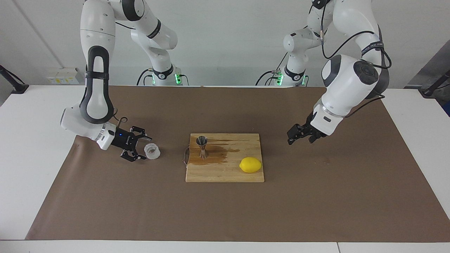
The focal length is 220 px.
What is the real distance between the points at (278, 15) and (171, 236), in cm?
153.4
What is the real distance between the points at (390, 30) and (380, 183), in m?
1.377
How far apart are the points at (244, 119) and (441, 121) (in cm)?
103.6
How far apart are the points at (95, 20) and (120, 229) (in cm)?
73.8
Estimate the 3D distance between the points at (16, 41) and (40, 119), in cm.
108.6
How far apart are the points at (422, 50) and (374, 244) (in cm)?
185.3
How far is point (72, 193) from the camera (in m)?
0.873
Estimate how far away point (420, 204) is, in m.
0.871
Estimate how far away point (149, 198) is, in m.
0.867
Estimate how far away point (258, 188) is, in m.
0.896
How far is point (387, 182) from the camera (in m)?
0.922
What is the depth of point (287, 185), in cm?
90.6
